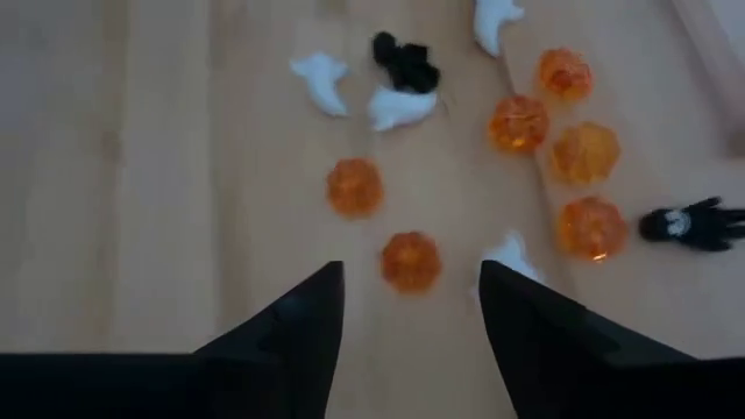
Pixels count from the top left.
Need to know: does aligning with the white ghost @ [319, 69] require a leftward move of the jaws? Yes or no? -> yes
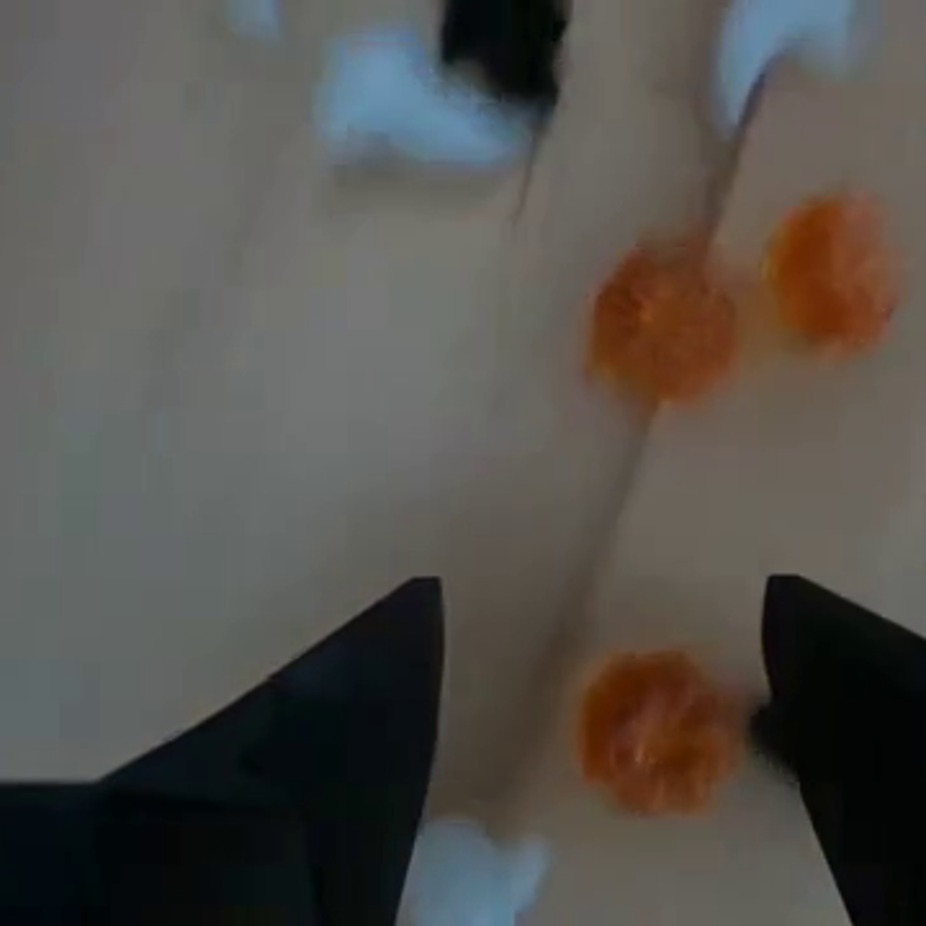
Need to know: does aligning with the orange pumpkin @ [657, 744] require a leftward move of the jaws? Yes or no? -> no
